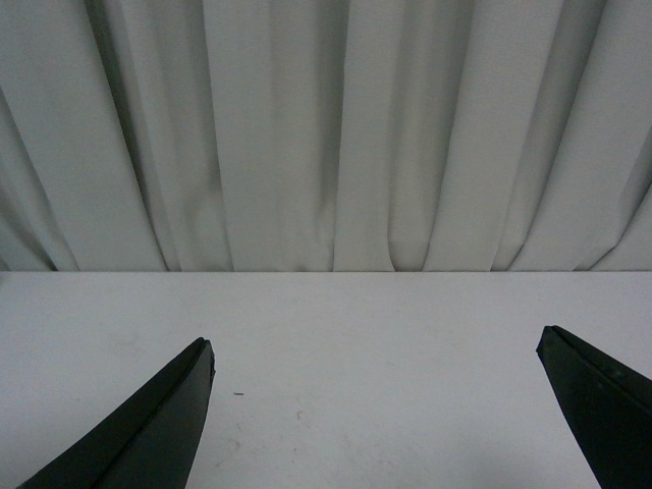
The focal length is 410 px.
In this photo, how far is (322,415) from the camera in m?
0.384

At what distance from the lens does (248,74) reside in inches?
16.48

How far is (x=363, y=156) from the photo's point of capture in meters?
0.466

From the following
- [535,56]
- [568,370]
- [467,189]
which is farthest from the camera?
[467,189]

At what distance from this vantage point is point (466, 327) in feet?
1.607

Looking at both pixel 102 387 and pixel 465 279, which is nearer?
pixel 102 387

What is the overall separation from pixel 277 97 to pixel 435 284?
0.321m

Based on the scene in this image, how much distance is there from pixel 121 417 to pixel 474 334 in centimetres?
46.3

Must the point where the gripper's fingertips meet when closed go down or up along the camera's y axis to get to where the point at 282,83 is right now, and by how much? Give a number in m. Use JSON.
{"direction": "up", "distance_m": 0.199}

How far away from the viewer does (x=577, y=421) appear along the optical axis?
0.280 feet

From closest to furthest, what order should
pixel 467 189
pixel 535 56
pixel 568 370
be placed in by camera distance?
pixel 568 370
pixel 535 56
pixel 467 189

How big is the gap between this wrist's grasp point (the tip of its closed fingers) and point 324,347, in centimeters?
37.4

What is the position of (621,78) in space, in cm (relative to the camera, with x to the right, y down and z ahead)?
(30.1, -17.4, 40.9)

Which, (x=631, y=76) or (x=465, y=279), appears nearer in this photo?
(x=631, y=76)

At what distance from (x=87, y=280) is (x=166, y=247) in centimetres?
12.7

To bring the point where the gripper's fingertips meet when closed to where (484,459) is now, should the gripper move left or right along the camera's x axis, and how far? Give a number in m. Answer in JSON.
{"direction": "right", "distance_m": 0.128}

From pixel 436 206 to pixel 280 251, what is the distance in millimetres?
218

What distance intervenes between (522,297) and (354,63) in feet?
1.204

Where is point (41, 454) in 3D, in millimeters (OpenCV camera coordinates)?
(-252, 181, 355)

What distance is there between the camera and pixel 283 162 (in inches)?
18.94

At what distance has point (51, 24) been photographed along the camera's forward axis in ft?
1.310

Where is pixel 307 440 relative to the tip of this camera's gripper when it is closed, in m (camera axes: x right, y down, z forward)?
(-0.025, 0.149, 0.261)

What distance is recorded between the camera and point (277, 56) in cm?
41.3

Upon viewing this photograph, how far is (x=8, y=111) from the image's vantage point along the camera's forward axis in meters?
0.455

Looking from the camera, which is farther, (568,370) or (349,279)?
(349,279)

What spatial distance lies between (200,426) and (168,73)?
0.431 metres

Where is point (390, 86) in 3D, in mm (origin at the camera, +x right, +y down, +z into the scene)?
(67, -170, 420)
